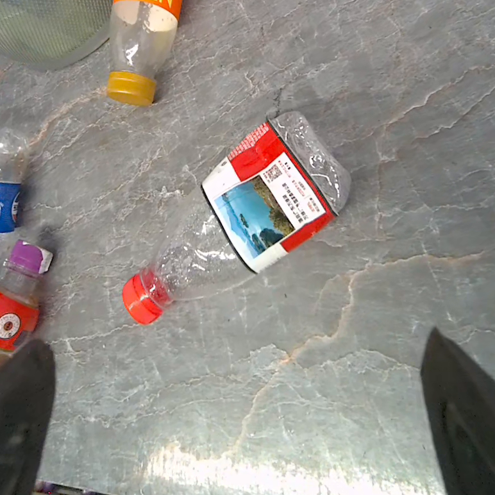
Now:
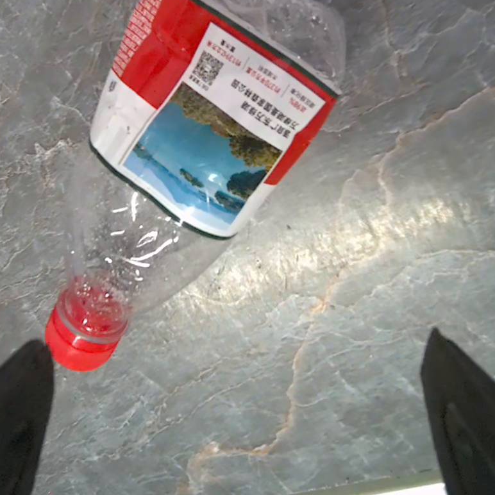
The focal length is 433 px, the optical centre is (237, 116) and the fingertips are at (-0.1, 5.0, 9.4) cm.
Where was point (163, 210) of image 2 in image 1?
[223, 232]
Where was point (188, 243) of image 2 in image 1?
[228, 262]
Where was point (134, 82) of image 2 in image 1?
[236, 165]
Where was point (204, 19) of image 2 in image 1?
[281, 149]
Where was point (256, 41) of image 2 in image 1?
[302, 169]
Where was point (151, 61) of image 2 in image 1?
[248, 158]
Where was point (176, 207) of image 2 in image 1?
[230, 233]
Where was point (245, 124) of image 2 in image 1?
[281, 205]
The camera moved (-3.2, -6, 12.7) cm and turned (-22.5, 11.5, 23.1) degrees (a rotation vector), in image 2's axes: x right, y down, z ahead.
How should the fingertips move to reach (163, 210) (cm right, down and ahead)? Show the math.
Same point in image 1: (223, 232)
Lens distortion: small
With the camera's turn undone = (223, 232) rotated by (22.5, -11.5, -23.1) degrees = (150, 77)
Shift in y = 77 − 210 = -133 px
Pixels from centre = 77 − 116 = -39 px
Depth = (focal length × move down − pixels from centre × move ahead) / shift = (433 × (-6) − (-39) × 12.7) / (-133) = (-2598 − (-495.3)) / (-133) = -2102.7 / (-133) = 15.8 cm
Right of the camera ≈ -2.7 cm
Down from the camera ≈ 3.2 cm
Offset = (right, down, depth) − fingertips = (-2.7, 3.2, 15.8) − (-0.1, 5.0, 9.4) = (-2.6, -1.8, 6.4) cm
Would the fingertips close on that exact spot? no
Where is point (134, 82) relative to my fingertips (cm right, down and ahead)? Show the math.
Same point in image 1: (236, 165)
Lens distortion: small, but non-square pixels can throw off triangulation
Estimated depth ≈ 15.6 cm
Right of the camera = (x − centre x) × depth / focal length = (134 − 237) × 15.6 / 433 = -3.7 cm
Down from the camera = (y − centre y) × depth / focal length = (82 − 116) × 15.6 / 433 = -1.2 cm
Offset = (right, down, depth) − fingertips = (-3.7, -1.2, 15.6) − (-0.1, 5.0, 9.4) = (-3.6, -6.2, 6.2) cm
Would the fingertips close on that exact spot? no
